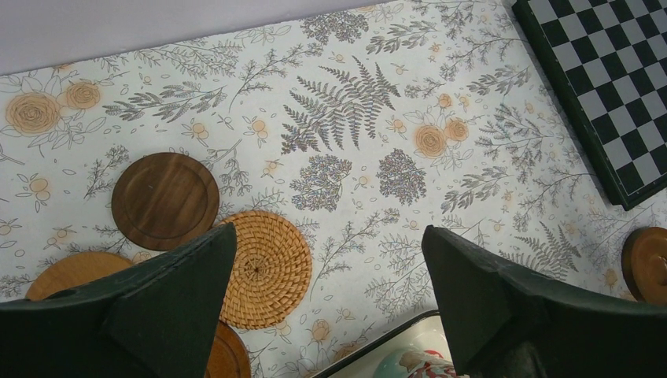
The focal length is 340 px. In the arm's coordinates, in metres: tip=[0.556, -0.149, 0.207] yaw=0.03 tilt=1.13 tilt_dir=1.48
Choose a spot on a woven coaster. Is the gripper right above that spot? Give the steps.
Woven coaster: at (263, 268)
Going straight down, the gripper lands at: (283, 257)
Gap right in the picture ≈ -0.018 m
Gap up in the picture ≈ -0.009 m
Picture right, in the arm's axes = (cos(yaw), sin(yaw)) = (cos(0.03), sin(0.03)) = (1.000, 0.030)
Picture up, in the arm's axes = (-sin(yaw), cos(yaw)) = (-0.030, 1.000)
Move = gap right × picture right + gap up × picture up = -0.018 × (1.000, 0.030) + (-0.009) × (-0.030, 1.000) = (-0.018, -0.010) m
Target = tip + move = (0.556, -0.149) + (-0.018, -0.010) = (0.538, -0.159) m
Distance to move = √((-0.018)² + (-0.010)²) = 0.021 m
Lined up (within 0.02 m)? 0.021 ≥ 0.02, so no
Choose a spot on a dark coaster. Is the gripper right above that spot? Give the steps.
Dark coaster: at (165, 201)
Going straight down, the gripper lands at: (283, 257)
Gap right in the picture ≈ -0.109 m
Gap up in the picture ≈ 0.047 m
Picture right, in the arm's axes = (cos(yaw), sin(yaw)) = (cos(0.03), sin(0.03)) = (1.000, 0.030)
Picture up, in the arm's axes = (-sin(yaw), cos(yaw)) = (-0.030, 1.000)
Move = gap right × picture right + gap up × picture up = -0.109 × (1.000, 0.030) + 0.047 × (-0.030, 1.000) = (-0.110, 0.044) m
Target = tip + move = (0.556, -0.149) + (-0.110, 0.044) = (0.446, -0.105) m
Distance to move = √((-0.110)² + 0.044²) = 0.118 m
Lined up (within 0.02 m)? 0.118 ≥ 0.02, so no
